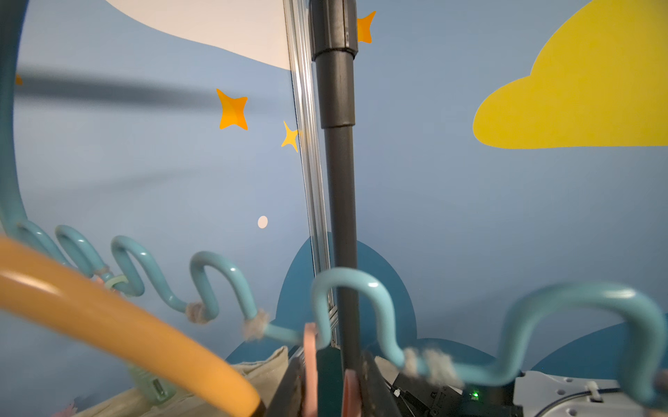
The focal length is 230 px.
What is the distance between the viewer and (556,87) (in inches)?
12.14

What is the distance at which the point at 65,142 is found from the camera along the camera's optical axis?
0.225 meters

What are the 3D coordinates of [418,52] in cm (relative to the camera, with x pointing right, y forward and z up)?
(14.4, 37.9, 26.4)

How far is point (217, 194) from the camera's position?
37.4cm

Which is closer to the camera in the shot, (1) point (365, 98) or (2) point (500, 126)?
(2) point (500, 126)

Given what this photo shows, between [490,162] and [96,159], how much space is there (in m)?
0.518

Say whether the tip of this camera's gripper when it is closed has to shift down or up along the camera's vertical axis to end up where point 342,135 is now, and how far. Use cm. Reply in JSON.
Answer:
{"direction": "up", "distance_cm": 11.1}

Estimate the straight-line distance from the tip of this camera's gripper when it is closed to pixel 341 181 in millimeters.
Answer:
117

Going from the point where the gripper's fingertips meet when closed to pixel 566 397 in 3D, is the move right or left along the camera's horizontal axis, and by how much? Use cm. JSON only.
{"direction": "right", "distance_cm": 22.3}

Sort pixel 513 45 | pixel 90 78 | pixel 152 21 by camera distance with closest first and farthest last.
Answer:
pixel 90 78, pixel 152 21, pixel 513 45

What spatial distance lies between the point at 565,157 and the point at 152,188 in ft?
1.815

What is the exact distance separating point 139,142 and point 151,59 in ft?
0.304

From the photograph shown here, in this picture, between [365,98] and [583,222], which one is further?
[365,98]

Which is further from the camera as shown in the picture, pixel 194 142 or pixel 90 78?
pixel 194 142

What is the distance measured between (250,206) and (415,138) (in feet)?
1.057

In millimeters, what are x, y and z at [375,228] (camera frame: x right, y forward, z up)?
(103, 528, -5)

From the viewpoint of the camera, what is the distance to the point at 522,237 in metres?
0.382

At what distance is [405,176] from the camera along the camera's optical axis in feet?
1.486

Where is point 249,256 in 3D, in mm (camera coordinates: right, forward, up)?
(-152, 442, -54)

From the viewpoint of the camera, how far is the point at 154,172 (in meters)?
0.294

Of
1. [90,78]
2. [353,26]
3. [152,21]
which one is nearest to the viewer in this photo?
[353,26]

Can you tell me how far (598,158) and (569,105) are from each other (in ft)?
0.248

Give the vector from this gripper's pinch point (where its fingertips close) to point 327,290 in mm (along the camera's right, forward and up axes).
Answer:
(-1, 7, 24)

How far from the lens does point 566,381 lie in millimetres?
231

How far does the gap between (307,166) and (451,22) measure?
0.341m

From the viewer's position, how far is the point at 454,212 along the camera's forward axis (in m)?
0.425

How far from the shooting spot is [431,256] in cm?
47.7
